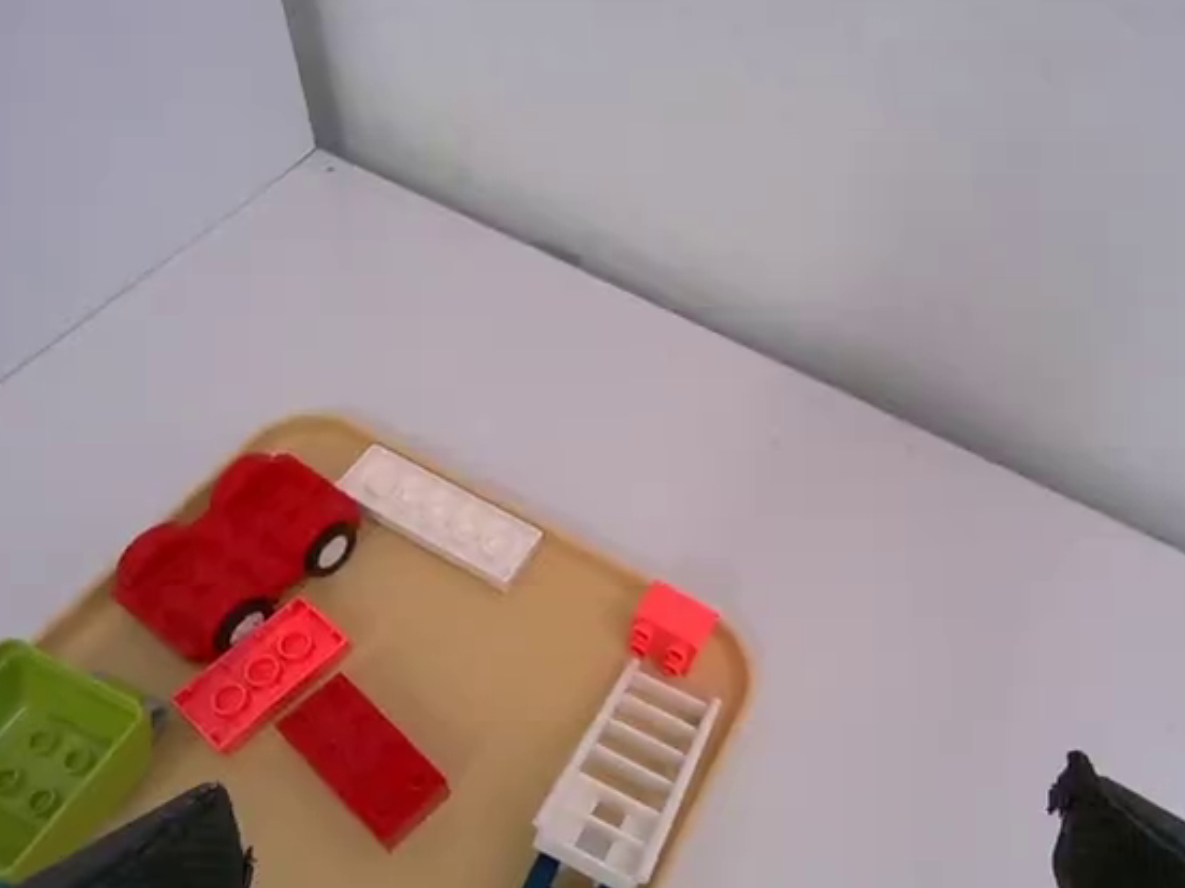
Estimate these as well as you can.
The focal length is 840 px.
Okay, and how long is the red car at pixel [239, 550]? I need it in centimeters. A rough figure will do.
Answer: 9
How much distance separates the camera from the wooden tray at pixel [735, 668]? I need it in centimeters. A rough figure will do.
Answer: 38
which is nearer, the green box at pixel [35, 756] or the red car at pixel [239, 550]
Answer: green box
